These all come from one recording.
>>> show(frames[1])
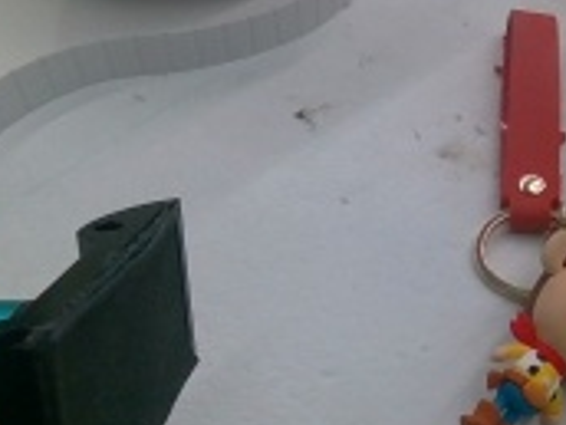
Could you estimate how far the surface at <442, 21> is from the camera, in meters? 0.277
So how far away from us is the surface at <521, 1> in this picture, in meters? 0.285
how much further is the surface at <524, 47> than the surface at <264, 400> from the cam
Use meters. 0.072
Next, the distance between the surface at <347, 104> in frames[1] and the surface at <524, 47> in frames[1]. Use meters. 0.063
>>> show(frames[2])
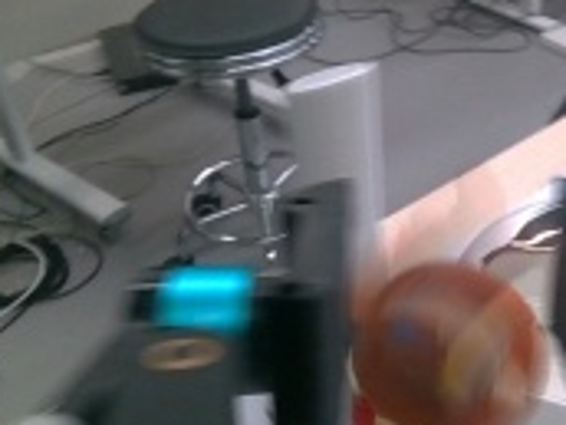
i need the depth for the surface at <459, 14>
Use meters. 2.374
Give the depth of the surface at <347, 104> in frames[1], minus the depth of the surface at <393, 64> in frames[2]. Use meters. -1.874
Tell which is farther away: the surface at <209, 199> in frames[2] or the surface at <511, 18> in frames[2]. surface at <511, 18> in frames[2]
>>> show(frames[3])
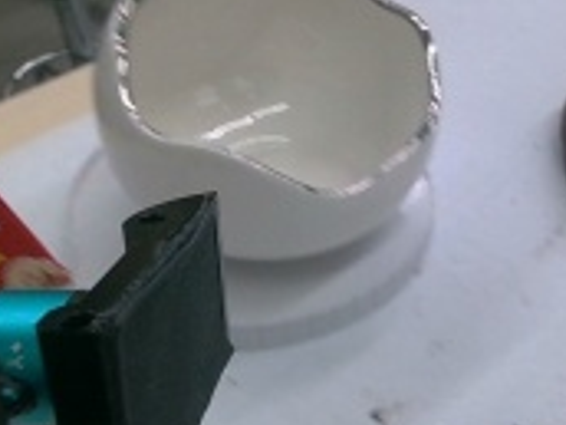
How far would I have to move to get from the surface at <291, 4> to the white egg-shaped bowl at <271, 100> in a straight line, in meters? 0.044
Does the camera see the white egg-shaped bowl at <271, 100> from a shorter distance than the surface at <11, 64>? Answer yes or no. Yes.
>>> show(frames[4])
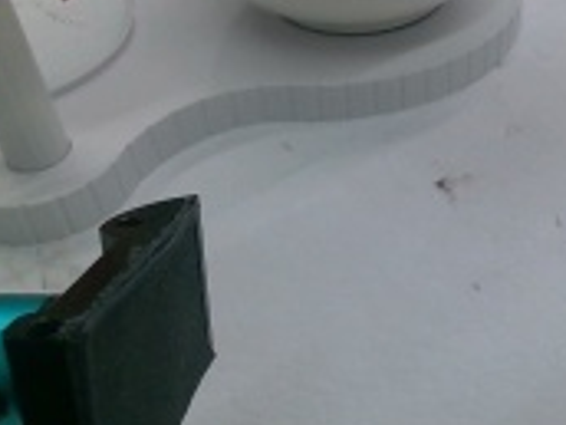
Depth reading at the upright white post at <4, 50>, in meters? 0.213
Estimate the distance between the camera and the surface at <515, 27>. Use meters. 0.286
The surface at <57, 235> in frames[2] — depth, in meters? 1.628
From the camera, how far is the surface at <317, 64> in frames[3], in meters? 0.326
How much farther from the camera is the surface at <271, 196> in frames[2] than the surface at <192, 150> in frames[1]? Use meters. 1.217
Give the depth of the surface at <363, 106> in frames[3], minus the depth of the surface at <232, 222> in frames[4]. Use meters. 0.093
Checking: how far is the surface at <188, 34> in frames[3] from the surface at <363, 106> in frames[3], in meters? 0.081
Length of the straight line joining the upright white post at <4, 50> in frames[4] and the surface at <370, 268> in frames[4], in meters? 0.119
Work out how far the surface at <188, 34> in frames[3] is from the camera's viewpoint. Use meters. 0.295
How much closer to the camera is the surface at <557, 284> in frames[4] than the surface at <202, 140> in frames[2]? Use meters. 1.704
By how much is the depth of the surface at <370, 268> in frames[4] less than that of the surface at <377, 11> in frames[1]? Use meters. 0.077
